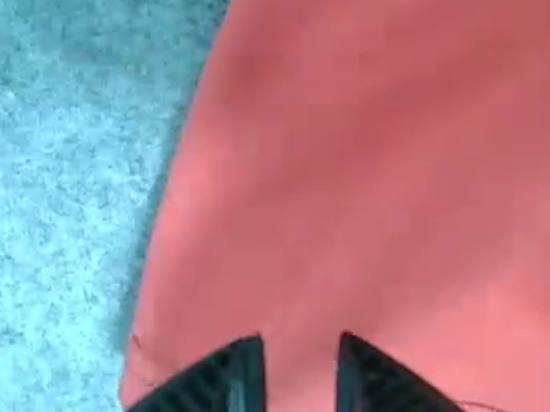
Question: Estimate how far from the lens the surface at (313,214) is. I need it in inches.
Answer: 6.4 inches

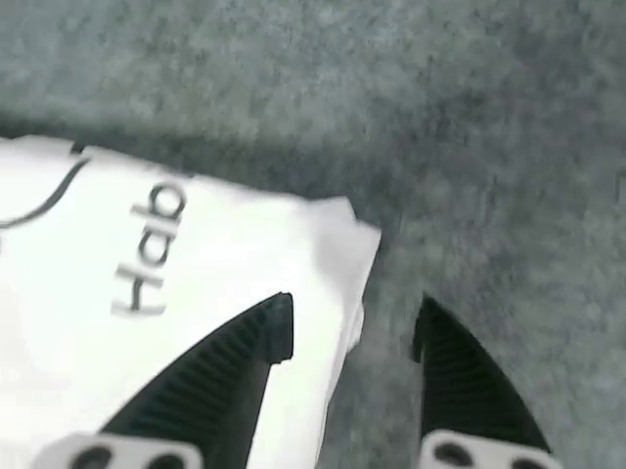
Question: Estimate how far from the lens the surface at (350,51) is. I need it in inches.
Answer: 6.6 inches

